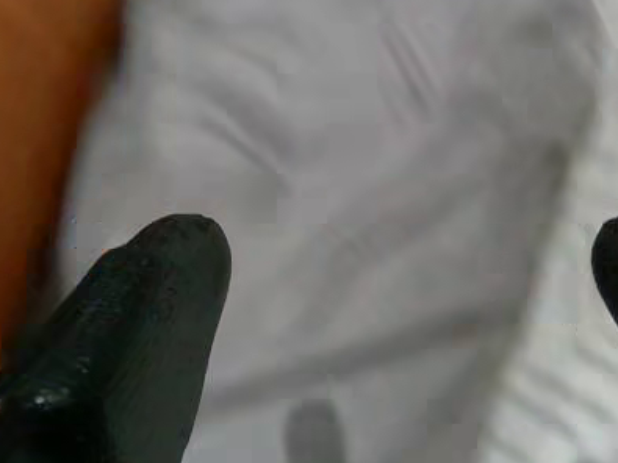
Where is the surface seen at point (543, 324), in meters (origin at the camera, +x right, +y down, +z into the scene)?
(0.083, 0.033, 0.218)

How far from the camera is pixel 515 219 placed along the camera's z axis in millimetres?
214

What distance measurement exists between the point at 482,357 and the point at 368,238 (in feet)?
0.192

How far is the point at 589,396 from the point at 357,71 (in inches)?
6.57

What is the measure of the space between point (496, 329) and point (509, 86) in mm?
97

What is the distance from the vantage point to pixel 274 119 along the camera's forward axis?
29.0 cm

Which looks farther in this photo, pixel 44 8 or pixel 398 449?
pixel 44 8

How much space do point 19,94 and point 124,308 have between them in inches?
8.96

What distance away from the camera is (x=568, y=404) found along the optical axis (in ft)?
0.675

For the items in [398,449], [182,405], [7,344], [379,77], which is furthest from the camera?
[379,77]

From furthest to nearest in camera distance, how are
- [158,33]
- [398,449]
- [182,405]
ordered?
[158,33], [398,449], [182,405]

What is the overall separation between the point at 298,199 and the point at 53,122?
109 mm

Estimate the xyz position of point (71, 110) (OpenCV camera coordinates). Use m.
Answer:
(-0.104, -0.054, 0.287)

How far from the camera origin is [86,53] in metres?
0.305

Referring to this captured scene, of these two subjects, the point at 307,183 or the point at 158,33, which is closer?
the point at 307,183

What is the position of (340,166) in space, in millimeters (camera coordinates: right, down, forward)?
(13, -27, 259)

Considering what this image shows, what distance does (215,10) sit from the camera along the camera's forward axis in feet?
1.150

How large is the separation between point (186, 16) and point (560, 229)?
0.240 metres

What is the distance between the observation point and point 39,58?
0.285 meters

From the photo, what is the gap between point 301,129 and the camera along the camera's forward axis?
0.922 ft

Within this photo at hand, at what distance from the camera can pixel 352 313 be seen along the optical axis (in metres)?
0.212

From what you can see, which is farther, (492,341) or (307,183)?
(307,183)

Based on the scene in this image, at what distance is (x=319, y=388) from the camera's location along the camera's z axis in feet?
0.656
